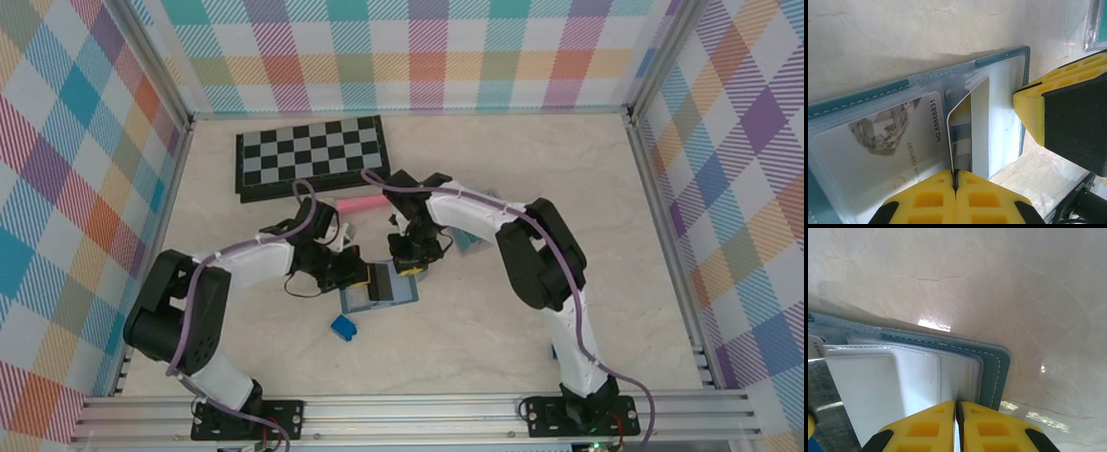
How far off is the spot at (879,97) from whoever took this picture in cm? Roughly is fine.
about 8 centimetres
In this picture, how far from the camera is the spot at (992,20) in cm? Roughly is fine.
about 11 centimetres
How far is the card at pixel (971,131) from me, looking through this camera in cm? Roughly is fine.
about 12 centimetres
Work out how far the spot at (844,185) is from the camera's viewpoint. Report lengths in cm. Roughly is fine.
about 8 centimetres
How far does the camera sit from the spot at (895,16) in cm? Roughly is fine.
about 8 centimetres
